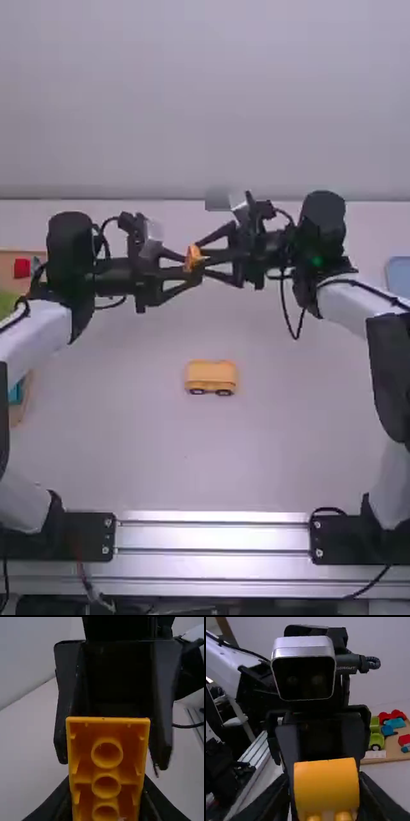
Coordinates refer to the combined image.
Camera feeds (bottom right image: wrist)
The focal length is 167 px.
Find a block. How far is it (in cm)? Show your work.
Position in the image: (326, 780)
Edges: (293, 792), (359, 788)
Size in the image = sqrt((359 - 293)**2 + (792 - 788)**2) = 66 px
Actual size ~ 3.1 cm
Depth = focal length * actual size / size in the image = 167 * 3.1 / 66 = 7.8 cm
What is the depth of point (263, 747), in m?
0.672
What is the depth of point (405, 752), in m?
0.470
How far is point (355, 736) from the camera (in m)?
0.130
